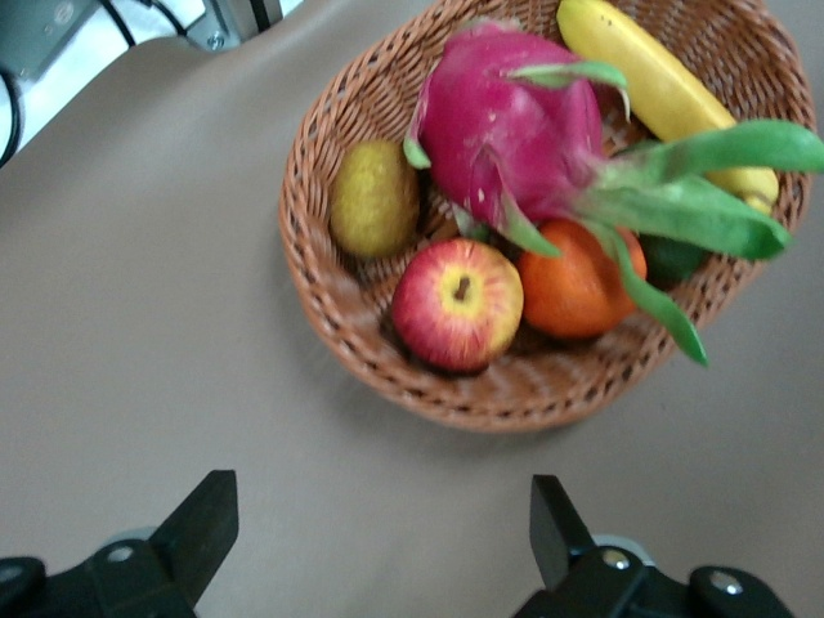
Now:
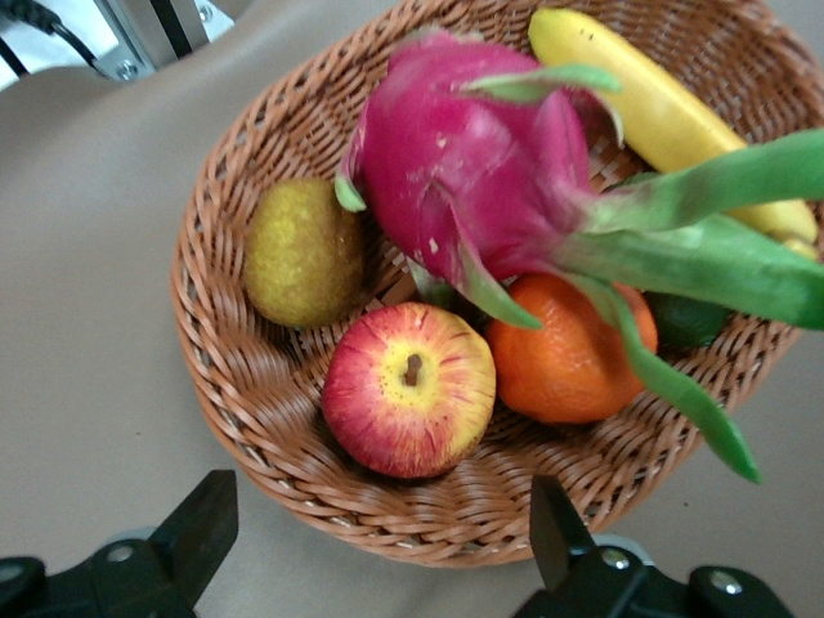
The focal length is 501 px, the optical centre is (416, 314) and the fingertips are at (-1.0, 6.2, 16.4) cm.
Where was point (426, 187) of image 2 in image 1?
[478, 151]
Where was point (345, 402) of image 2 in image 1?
[413, 311]
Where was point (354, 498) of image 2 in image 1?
[417, 380]
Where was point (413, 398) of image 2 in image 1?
[464, 309]
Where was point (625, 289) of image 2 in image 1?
[623, 231]
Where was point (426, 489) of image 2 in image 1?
[466, 380]
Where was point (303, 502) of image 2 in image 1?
[380, 381]
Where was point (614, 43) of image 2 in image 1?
[629, 28]
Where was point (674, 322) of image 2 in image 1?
[661, 261]
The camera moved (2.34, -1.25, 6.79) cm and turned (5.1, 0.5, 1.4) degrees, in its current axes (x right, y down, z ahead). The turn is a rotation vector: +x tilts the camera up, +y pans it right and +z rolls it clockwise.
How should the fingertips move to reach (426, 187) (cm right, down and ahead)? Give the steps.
In image 1: (478, 151)
Lens distortion: small
With the camera's turn undone = (478, 151) rotated by (-5.1, -0.5, -1.4) degrees = (469, 198)
Disparity in x = 469 - 426 = 43 px
Pixels from centre = 469 - 416 = 53 px
Depth = (focal length * move right - pixels from centre * move ahead) / disparity = (501 * 2.34 - 53 * 6.79) / 43 = (1172.34 - 359.87) / 43 = 812.47 / 43 = 18.9 cm
Right of the camera = (x - centre x) * depth / focal length = (426 - 416) * 18.9 / 501 = 0.4 cm
Down from the camera = (y - centre y) * depth / focal length = (187 - 314) * 18.9 / 501 = -4.8 cm
Offset = (right, down, depth) - fingertips = (0.4, -4.8, 18.9) - (-1.0, 6.2, 16.4) = (1.4, -11.0, 2.5) cm
Is that point where the fingertips would close? no
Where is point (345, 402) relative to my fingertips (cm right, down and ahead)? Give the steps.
In image 1: (413, 311)
Lens distortion: small
With the camera's turn undone = (413, 311) rotated by (-5.1, -0.5, -1.4) degrees = (409, 356)
Disparity in x = 409 - 345 = 64 px
Pixels from centre = 409 - 416 = -7 px
Depth = (focal length * move right - pixels from centre * move ahead) / disparity = (501 * 2.34 - (-7) * 6.79) / 64 = (1172.34 - (-47.53)) / 64 = 1219.87 / 64 = 19.1 cm
Right of the camera = (x - centre x) * depth / focal length = (345 - 416) * 19.1 / 501 = -2.7 cm
Down from the camera = (y - centre y) * depth / focal length = (402 - 314) * 19.1 / 501 = 3.4 cm
Offset = (right, down, depth) - fingertips = (-2.7, 3.4, 19.1) - (-1.0, 6.2, 16.4) = (-1.7, -2.8, 2.7) cm
Is that point where the fingertips would close? no
